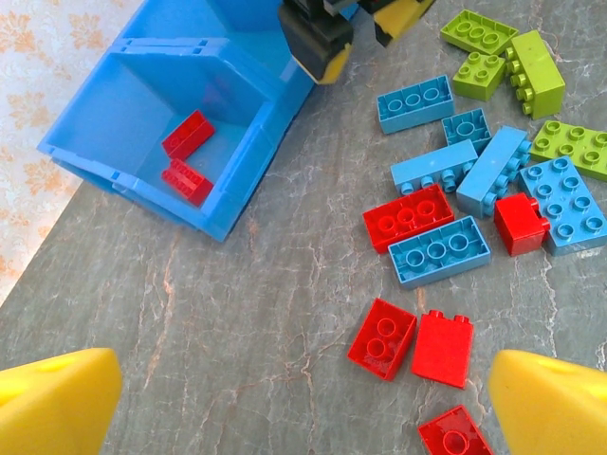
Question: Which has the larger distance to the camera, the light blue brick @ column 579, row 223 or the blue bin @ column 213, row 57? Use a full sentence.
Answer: Of the light blue brick @ column 579, row 223 and the blue bin @ column 213, row 57, the one sitting further away is the blue bin.

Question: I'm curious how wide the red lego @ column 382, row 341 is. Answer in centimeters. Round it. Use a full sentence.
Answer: Edge to edge, the red lego @ column 382, row 341 spans 3 cm.

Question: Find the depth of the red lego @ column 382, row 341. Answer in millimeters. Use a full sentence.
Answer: From the lens, the red lego @ column 382, row 341 is about 260 mm away.

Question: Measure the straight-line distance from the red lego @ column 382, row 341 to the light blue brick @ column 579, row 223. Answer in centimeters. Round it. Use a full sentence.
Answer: From the red lego @ column 382, row 341 to the light blue brick @ column 579, row 223 it is 15 cm.

